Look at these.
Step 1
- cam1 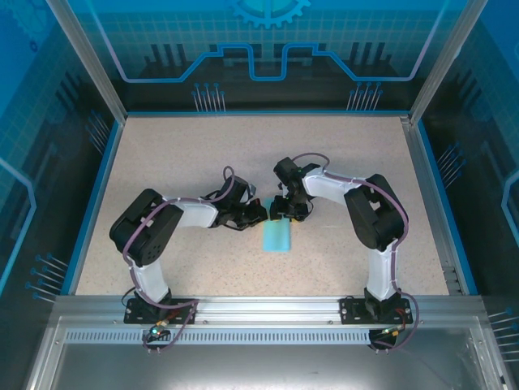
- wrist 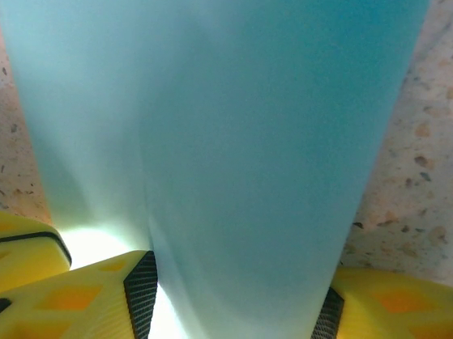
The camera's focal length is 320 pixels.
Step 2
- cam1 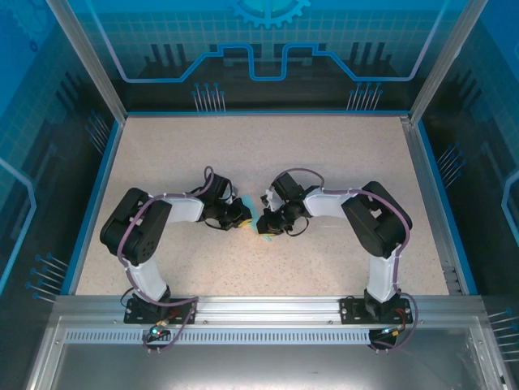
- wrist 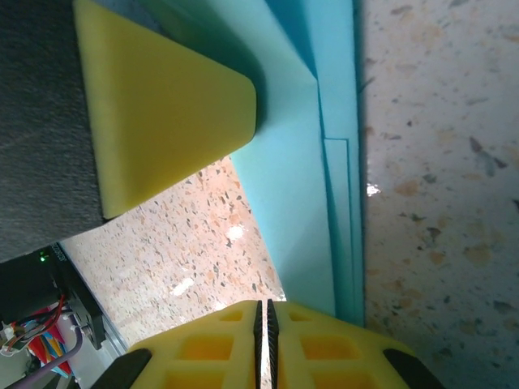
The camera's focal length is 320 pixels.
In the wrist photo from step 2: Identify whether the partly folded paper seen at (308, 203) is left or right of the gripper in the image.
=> right
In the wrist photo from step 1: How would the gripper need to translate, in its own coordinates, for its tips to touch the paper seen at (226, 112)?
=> left 0.2 cm; up 4.9 cm; back 0.5 cm
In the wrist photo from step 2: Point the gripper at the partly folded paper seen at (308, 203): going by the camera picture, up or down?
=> up
